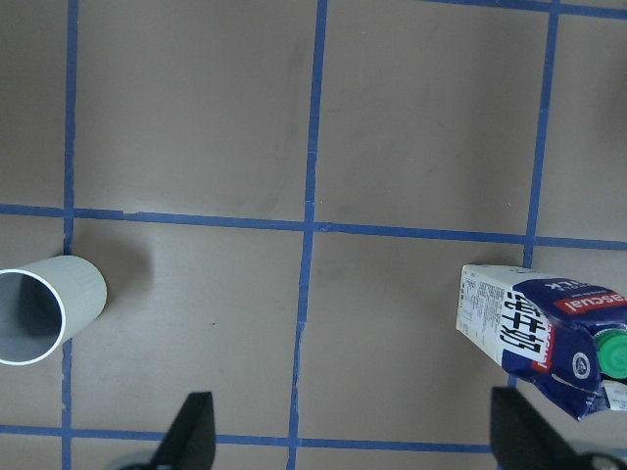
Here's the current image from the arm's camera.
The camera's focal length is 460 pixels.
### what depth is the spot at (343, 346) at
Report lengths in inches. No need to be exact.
Approximately 19 in.

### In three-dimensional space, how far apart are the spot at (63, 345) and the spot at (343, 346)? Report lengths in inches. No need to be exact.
Approximately 12 in.

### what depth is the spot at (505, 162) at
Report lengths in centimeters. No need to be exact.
Approximately 48 cm.

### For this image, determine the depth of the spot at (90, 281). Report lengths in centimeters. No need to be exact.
Approximately 44 cm.

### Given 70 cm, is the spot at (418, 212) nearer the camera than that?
Yes.

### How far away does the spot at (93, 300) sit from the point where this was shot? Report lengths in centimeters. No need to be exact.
Approximately 44 cm.

